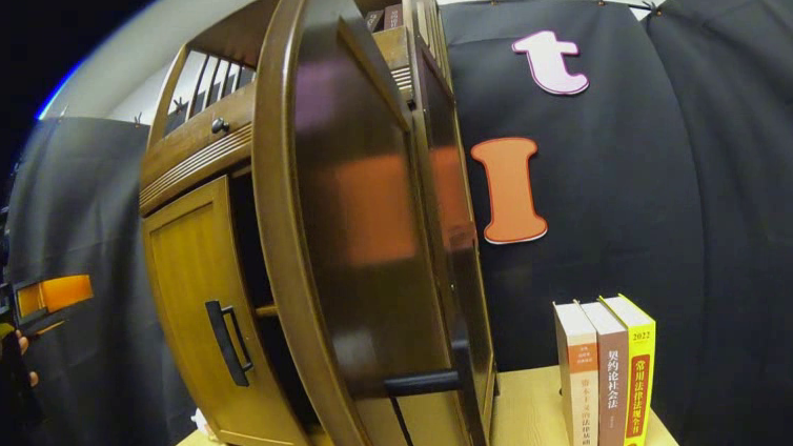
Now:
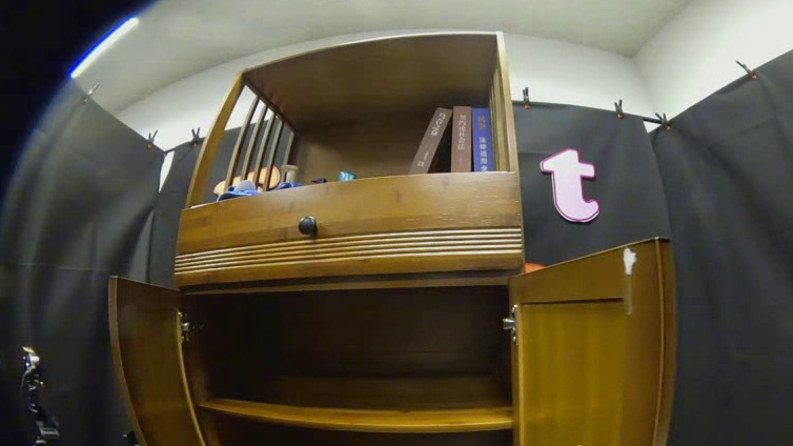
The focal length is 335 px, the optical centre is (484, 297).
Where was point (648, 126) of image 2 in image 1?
[636, 12]
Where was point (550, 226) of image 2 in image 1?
[533, 100]
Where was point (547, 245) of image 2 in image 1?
[532, 117]
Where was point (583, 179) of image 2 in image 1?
[564, 55]
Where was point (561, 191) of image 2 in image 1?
[539, 68]
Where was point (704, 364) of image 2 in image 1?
[736, 253]
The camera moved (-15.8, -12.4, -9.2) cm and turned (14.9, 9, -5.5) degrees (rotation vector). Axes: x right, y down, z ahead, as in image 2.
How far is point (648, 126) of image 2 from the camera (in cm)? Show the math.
Same point in image 1: (636, 12)
Lens distortion: too large to triangulate
Depth ≈ 115.6 cm
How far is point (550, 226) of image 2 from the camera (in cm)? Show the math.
Same point in image 1: (533, 100)
Lens distortion: too large to triangulate
Depth ≈ 100.9 cm
